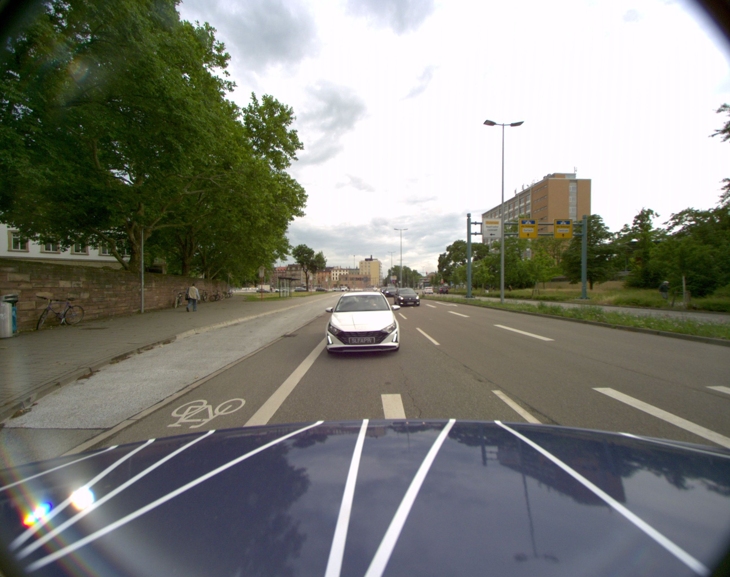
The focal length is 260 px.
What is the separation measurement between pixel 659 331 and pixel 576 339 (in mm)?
2465

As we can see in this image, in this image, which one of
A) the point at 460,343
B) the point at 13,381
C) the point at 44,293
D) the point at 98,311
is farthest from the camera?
the point at 98,311

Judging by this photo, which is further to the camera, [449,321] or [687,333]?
[449,321]

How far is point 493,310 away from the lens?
16.0 metres

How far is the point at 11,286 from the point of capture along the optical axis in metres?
7.83

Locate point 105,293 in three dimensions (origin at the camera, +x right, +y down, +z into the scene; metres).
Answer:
(-11.58, 0.12, 11.38)

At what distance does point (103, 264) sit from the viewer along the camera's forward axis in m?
41.1

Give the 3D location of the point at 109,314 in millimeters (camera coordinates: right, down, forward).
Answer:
(-11604, 1036, 11591)

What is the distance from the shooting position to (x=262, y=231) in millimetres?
19208

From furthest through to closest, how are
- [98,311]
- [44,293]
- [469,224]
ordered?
1. [469,224]
2. [98,311]
3. [44,293]

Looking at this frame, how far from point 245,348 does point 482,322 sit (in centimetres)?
949

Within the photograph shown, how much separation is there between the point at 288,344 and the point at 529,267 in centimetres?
3050

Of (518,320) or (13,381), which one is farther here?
(518,320)

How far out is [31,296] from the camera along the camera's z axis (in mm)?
8410

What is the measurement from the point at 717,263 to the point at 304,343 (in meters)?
34.0

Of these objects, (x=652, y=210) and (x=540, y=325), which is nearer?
(x=540, y=325)

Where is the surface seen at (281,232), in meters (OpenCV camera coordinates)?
(-7.65, -5.32, 22.97)

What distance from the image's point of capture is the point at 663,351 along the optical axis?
234 inches

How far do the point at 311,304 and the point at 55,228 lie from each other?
16759 millimetres

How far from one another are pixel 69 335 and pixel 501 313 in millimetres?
18271

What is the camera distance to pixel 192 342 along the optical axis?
8.21 metres

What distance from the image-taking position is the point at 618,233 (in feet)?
114

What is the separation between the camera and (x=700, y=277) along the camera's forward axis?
69.1 feet
